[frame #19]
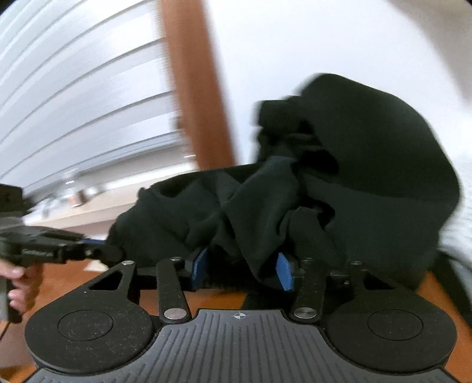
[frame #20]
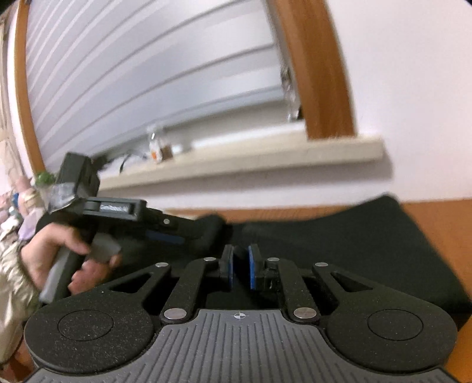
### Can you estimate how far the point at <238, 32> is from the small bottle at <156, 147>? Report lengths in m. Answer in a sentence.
Taking depth into account, the small bottle at <156, 147> and the point at <238, 32> are 0.304m apart.

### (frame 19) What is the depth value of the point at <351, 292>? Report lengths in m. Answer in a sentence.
The z-distance from the camera to the point at <351, 292> is 0.067m.

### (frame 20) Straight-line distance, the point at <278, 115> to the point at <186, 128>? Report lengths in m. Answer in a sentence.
The distance from the point at <278, 115> to the point at <186, 128> is 0.224m.

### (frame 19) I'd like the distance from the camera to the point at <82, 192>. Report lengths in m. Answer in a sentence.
The point at <82, 192> is at a depth of 0.463m.

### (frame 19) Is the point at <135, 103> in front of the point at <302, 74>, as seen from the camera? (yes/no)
No

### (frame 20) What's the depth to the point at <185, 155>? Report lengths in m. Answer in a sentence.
From where the picture was taken, the point at <185, 155> is about 0.479m away.

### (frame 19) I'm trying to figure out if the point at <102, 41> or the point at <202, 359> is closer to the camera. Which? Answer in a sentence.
Looking at the point at <102, 41> and the point at <202, 359>, the camera sits closer to the point at <202, 359>.

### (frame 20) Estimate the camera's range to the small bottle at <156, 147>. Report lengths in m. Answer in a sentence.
The small bottle at <156, 147> lies at roughly 0.459m from the camera.

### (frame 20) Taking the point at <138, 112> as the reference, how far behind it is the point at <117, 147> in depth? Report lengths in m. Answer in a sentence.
The point at <117, 147> is farther from the camera than the point at <138, 112> by 0.089m.

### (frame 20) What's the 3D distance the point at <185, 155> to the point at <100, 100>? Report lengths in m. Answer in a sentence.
Going straight from the point at <185, 155> to the point at <100, 100> covers 0.380m.

